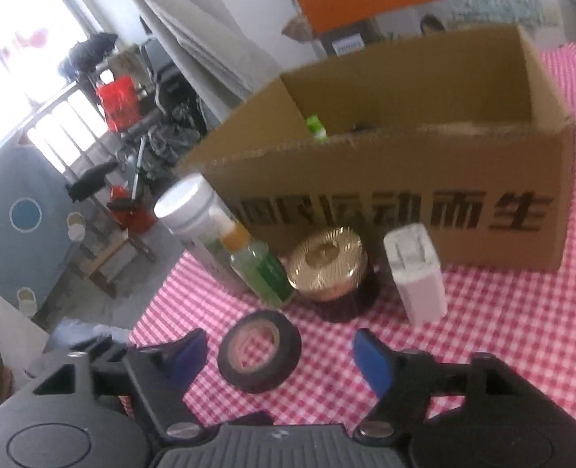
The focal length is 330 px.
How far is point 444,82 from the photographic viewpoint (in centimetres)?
30.0

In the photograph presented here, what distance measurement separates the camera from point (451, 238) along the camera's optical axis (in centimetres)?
19.5

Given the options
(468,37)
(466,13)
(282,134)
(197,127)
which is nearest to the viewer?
(468,37)

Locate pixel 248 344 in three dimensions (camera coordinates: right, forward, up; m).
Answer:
(-0.031, 0.247, -0.086)

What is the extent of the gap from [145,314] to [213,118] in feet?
4.616

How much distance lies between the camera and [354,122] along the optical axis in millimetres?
398

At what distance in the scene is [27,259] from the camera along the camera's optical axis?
1.491 meters

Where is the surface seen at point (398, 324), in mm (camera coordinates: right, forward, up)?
(72, 202, -58)

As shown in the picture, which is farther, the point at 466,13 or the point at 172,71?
the point at 172,71

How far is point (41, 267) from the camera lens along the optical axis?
1570mm

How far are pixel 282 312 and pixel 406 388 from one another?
19.3 centimetres

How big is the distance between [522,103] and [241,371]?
366 mm

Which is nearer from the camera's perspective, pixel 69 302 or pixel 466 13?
pixel 466 13

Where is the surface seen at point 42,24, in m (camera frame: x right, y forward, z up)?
(-1.734, 1.512, 1.551)

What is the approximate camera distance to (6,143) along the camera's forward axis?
1.363 meters

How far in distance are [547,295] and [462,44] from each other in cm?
24.8

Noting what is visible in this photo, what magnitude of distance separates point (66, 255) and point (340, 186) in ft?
6.727

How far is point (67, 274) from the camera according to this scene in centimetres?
174.0

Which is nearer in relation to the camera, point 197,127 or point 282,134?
point 282,134

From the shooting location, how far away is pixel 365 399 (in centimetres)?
17.5

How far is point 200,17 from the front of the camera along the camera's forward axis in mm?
1000

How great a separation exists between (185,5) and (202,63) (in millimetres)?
263

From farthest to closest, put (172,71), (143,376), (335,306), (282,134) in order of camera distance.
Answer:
(172,71) → (282,134) → (335,306) → (143,376)
